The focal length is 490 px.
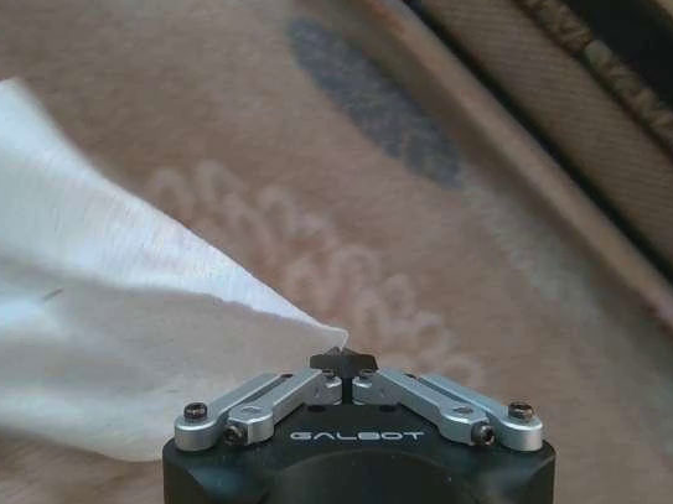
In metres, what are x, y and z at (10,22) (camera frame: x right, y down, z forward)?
(-0.220, -0.155, 0.314)

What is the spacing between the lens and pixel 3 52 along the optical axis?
0.960 ft

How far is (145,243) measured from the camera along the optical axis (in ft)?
0.76

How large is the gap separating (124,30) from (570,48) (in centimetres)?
153.1

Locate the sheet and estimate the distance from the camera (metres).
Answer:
(76,286), 0.205 metres

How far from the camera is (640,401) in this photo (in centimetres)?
67.4

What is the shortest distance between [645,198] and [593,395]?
4.241ft

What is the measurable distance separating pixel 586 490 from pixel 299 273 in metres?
0.32

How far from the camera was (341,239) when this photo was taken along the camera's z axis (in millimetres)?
421

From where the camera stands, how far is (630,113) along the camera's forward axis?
1532 millimetres

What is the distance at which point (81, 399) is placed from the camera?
187 mm

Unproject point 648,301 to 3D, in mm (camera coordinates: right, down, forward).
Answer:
(754, 120, 1195)

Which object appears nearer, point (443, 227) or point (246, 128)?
point (246, 128)

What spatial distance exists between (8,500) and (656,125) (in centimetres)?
178.0

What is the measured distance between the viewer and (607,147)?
1.61 metres

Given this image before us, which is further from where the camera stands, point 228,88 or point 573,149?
point 573,149

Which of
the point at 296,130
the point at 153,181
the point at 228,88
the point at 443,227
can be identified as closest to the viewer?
the point at 153,181

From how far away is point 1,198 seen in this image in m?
0.20
